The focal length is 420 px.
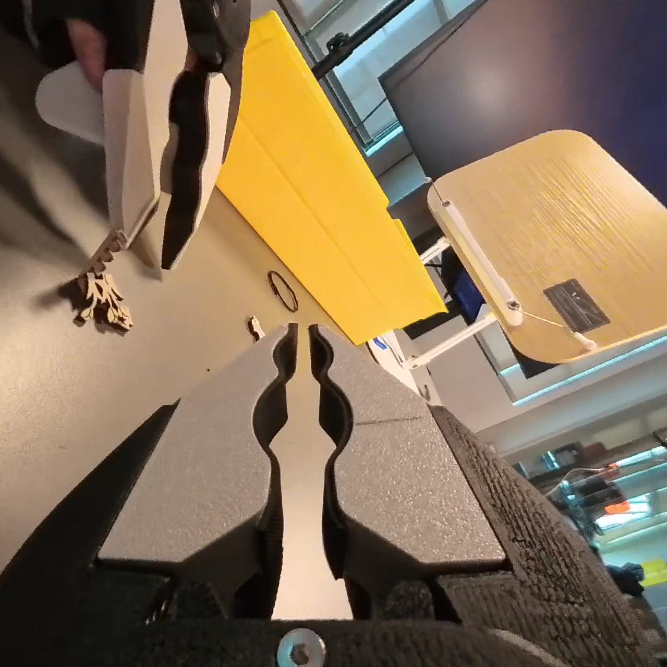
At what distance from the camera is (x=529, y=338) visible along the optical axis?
0.510 metres

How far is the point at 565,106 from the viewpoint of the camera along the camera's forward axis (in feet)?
4.673

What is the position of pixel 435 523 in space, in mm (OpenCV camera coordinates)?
(17, 32, 69)

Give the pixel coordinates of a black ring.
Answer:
[281,290]

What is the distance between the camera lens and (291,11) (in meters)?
2.367

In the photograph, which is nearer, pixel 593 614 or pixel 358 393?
pixel 593 614

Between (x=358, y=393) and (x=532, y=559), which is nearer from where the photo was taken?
(x=532, y=559)

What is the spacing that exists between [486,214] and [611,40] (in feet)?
3.688

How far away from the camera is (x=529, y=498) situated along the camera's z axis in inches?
2.95

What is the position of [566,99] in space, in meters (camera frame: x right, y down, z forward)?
(0.706, -0.707, 1.410)

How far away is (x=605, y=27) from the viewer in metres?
1.302

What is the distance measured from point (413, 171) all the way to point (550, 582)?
116.63 inches

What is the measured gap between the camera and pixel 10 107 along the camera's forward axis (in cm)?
17.8

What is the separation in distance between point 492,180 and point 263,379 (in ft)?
2.094

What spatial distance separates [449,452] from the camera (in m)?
0.084

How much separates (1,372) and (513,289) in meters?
0.540

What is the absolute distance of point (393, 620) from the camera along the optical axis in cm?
5.3
